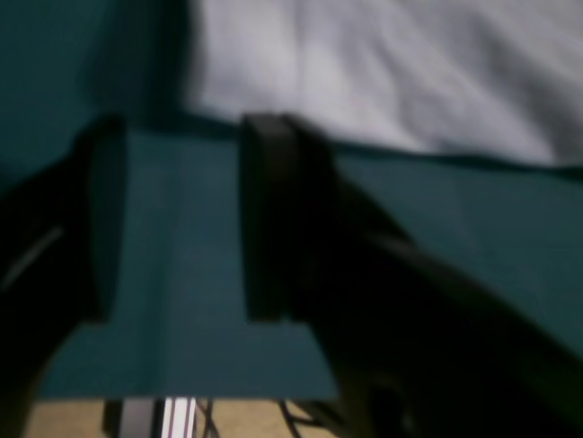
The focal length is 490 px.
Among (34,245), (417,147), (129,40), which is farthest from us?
(417,147)

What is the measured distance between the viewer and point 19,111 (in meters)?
0.114

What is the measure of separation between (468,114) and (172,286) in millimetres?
124

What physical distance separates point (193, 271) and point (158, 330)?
0.020m

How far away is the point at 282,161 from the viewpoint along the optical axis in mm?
86

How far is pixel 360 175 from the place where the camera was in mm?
171

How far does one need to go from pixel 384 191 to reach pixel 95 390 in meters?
0.112

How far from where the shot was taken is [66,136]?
12.0 centimetres

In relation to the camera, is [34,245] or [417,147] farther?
[417,147]

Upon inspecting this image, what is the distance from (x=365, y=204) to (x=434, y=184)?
0.111 metres

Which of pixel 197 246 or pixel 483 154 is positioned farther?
pixel 483 154

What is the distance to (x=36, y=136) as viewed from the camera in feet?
0.381

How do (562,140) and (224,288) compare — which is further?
(562,140)

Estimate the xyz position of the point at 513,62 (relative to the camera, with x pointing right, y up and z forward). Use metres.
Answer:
(0.083, 0.060, 0.202)

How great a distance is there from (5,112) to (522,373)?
11.8 cm

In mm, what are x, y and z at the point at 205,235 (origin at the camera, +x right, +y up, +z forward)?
(-26, -5, 143)

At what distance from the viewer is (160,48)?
0.131m

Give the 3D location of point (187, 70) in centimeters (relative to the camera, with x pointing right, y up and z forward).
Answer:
(-3.0, 4.3, 13.6)

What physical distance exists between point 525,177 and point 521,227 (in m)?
0.020

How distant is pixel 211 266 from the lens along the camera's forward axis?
14.5 centimetres

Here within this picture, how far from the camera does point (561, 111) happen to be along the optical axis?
0.710 ft

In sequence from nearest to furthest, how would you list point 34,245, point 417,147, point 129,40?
point 34,245
point 129,40
point 417,147

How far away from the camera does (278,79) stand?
0.493 feet
